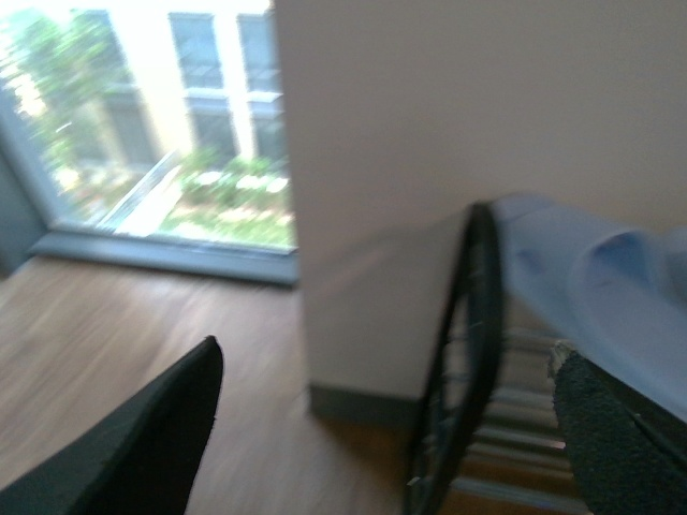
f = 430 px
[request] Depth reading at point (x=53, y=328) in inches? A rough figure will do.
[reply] ~38in
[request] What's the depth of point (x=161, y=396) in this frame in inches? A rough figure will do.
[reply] ~3in
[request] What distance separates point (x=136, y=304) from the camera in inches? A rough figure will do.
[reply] ~40in
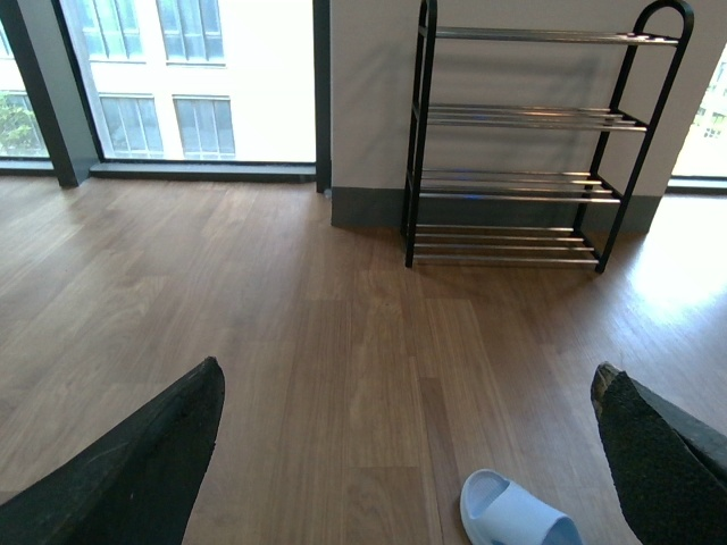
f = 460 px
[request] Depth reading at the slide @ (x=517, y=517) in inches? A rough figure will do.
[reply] ~21in
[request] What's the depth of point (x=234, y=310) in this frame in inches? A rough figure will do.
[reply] ~38in
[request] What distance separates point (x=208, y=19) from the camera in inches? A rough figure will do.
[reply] ~62in
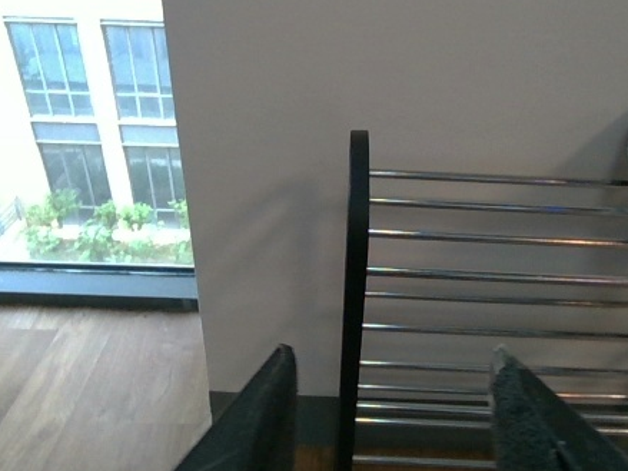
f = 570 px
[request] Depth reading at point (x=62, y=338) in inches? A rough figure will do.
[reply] ~42in
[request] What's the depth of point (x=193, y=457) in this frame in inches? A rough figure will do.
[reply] ~3in
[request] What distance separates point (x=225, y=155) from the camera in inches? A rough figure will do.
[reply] ~24in
